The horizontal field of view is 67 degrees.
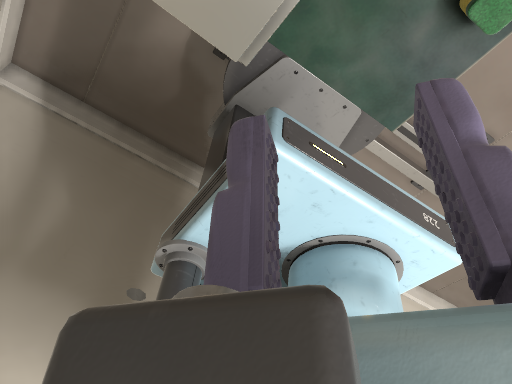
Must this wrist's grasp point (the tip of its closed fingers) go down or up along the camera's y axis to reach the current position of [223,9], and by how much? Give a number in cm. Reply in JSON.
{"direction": "up", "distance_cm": 8.9}

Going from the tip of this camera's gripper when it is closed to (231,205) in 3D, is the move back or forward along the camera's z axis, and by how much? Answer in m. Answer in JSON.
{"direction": "back", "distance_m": 0.026}

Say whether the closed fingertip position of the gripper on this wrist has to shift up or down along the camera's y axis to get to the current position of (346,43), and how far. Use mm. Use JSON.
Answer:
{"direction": "up", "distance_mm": 121}

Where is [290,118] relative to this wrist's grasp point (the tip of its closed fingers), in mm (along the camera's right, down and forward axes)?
(35, -68, 334)

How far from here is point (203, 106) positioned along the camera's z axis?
1.299 metres

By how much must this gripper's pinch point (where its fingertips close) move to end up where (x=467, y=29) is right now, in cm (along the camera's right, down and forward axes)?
(18.3, -12.7, 22.5)

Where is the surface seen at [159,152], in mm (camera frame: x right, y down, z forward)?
(-351, -144, 1401)

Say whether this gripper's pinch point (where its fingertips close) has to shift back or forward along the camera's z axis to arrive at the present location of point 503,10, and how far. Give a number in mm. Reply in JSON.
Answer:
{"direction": "forward", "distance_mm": 188}

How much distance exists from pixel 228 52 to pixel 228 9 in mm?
26

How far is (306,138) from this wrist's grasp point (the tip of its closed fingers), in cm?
33.3

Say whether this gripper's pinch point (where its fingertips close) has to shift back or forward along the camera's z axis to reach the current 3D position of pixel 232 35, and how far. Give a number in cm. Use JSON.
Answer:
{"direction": "forward", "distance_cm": 11.8}

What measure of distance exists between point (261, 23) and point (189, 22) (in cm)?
4.4

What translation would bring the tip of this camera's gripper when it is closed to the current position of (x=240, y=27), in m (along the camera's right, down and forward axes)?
(-0.015, -0.081, 0.115)

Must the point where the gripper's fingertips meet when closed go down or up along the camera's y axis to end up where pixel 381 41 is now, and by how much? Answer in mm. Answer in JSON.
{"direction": "up", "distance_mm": 121}

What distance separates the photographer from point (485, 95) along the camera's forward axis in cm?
118.5

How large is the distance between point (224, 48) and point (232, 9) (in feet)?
0.080

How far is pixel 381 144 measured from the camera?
130.0 centimetres

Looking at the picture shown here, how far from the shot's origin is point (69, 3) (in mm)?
1099

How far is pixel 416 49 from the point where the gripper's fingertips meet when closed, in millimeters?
304

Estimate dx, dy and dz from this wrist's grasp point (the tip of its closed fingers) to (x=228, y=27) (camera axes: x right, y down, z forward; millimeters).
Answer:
(-22, -81, 115)
